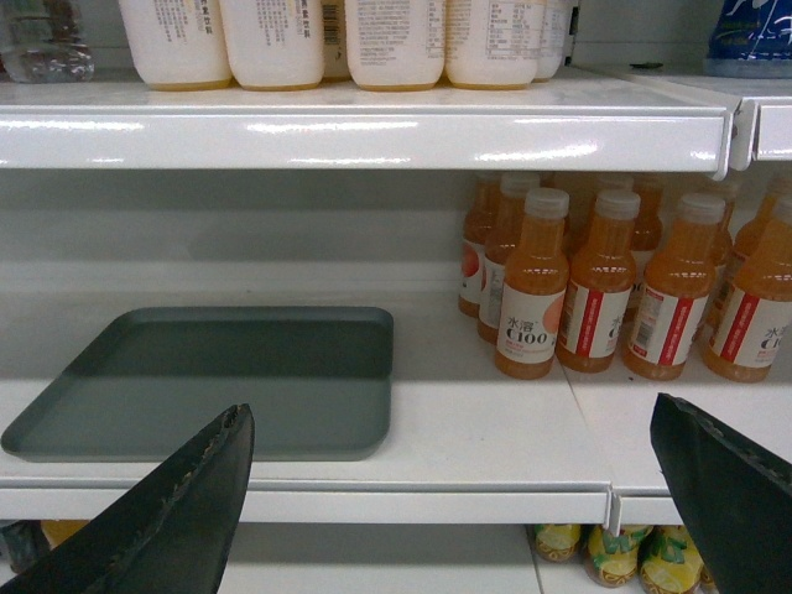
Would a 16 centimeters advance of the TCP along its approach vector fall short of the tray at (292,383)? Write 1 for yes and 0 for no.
1
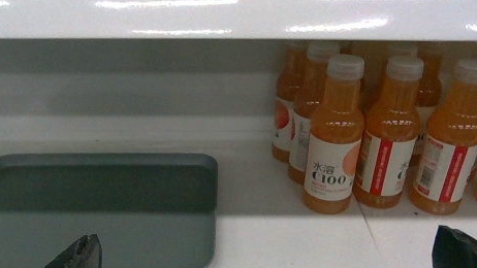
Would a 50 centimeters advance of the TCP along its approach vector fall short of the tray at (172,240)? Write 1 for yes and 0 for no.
0
